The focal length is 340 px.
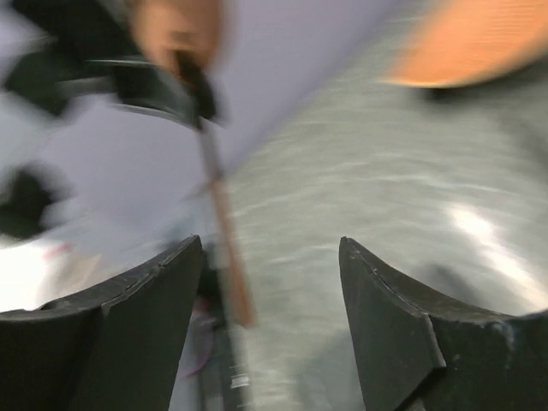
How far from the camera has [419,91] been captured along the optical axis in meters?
0.558

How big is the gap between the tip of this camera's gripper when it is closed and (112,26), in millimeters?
137

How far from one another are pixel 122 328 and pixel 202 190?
2.769 feet

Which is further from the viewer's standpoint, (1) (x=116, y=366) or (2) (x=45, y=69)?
(2) (x=45, y=69)

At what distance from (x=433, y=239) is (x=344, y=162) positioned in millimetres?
220

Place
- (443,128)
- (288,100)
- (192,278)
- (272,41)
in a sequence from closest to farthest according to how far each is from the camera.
(192,278) < (443,128) < (272,41) < (288,100)

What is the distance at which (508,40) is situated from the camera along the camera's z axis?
0.446 meters

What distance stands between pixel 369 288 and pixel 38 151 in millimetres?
845

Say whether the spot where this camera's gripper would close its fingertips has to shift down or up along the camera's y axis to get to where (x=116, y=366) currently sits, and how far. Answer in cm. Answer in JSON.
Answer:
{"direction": "down", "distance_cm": 1.8}

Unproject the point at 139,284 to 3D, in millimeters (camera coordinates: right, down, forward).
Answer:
(-38, 22, 90)

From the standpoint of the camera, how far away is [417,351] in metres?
0.063

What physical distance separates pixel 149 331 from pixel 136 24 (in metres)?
0.143

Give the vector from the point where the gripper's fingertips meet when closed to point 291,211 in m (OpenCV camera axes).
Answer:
(0.027, -0.003, 0.495)

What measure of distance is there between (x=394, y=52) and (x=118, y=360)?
2.275ft

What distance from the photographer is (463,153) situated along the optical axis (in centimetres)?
46.2

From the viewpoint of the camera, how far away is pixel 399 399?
77mm

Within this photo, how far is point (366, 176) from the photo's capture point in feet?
1.830

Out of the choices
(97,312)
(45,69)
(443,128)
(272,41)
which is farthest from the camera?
(272,41)

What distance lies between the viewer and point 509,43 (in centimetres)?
44.3

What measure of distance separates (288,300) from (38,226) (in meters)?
0.375

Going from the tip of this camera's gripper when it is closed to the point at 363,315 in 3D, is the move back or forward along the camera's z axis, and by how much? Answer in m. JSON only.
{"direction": "back", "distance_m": 0.044}

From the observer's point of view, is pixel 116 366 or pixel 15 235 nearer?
pixel 116 366

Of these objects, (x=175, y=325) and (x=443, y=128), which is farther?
(x=443, y=128)

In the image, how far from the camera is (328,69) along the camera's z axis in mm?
752

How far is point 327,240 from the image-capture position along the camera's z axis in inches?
22.01

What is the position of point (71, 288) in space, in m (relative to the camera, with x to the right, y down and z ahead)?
(-0.608, 0.246, 0.970)

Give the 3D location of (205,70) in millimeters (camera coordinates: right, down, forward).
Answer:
(-35, -61, 154)
